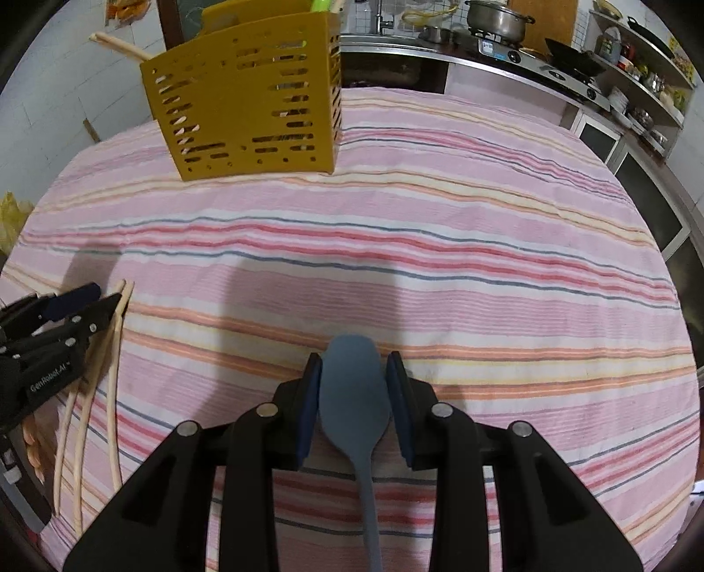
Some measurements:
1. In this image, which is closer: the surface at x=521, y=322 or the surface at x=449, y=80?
The surface at x=521, y=322
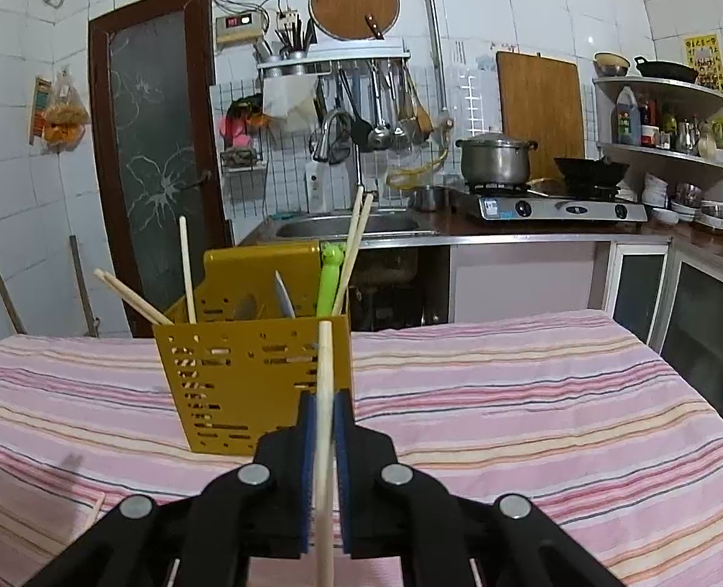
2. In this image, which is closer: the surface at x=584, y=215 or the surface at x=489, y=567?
The surface at x=489, y=567
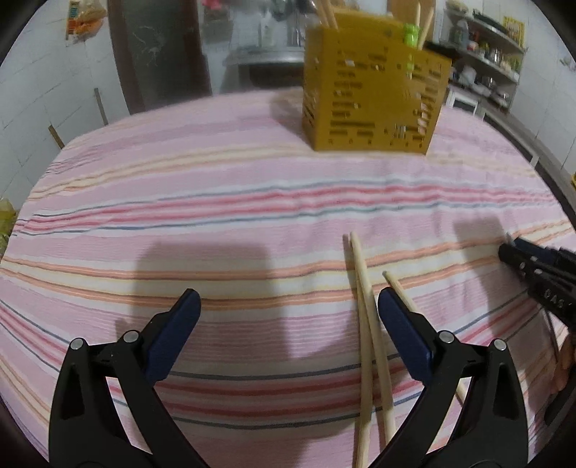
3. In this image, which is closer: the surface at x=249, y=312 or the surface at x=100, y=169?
The surface at x=249, y=312
